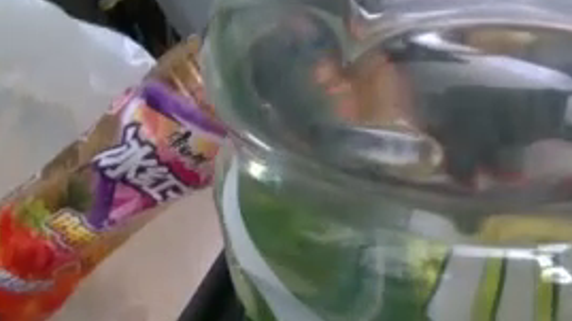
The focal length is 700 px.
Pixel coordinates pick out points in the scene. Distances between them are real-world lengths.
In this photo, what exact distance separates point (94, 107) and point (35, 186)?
66mm

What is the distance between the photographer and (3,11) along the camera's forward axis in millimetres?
370

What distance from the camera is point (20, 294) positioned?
386 mm

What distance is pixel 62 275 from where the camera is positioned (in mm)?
390

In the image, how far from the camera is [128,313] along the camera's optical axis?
474 mm

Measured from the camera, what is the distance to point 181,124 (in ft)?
1.171

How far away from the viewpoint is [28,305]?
0.392 metres

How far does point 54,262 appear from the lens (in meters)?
0.382

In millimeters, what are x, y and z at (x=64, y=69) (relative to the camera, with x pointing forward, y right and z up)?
(410, -116, 48)

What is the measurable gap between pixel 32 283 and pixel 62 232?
0.033m

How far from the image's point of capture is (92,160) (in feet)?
1.216

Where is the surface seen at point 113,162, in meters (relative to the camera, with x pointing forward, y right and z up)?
(0.365, -0.082, -0.002)

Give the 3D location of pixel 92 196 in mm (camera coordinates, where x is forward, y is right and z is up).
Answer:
(373, -95, -19)

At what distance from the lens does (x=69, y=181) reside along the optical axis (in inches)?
14.75
